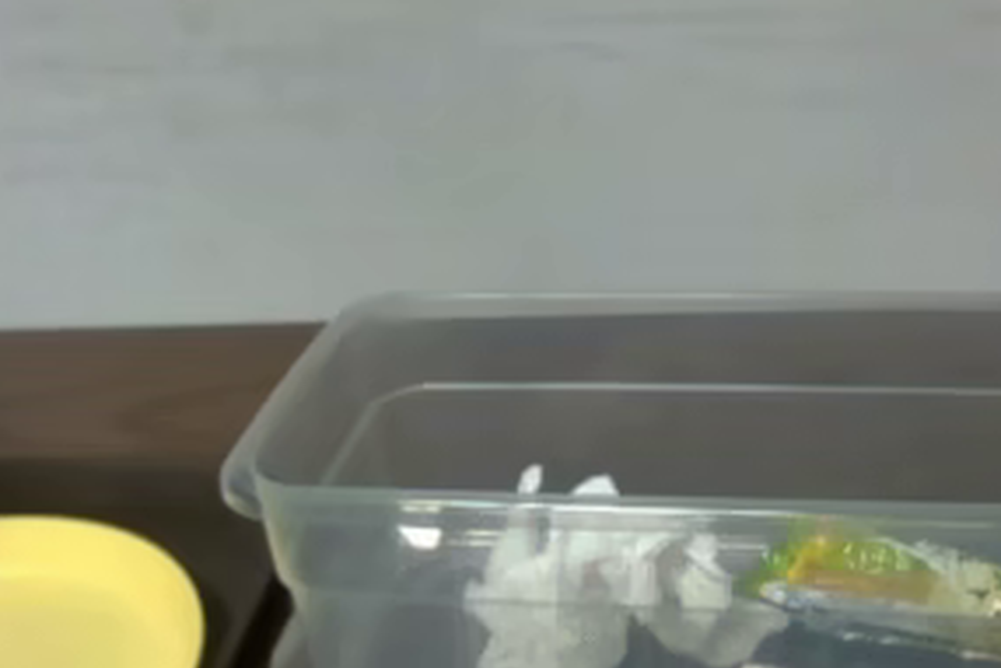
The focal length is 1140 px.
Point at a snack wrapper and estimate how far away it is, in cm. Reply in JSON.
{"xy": [873, 589], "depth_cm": 28.2}
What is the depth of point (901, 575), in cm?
28.1
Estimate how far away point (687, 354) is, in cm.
37.8
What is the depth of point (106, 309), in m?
0.62
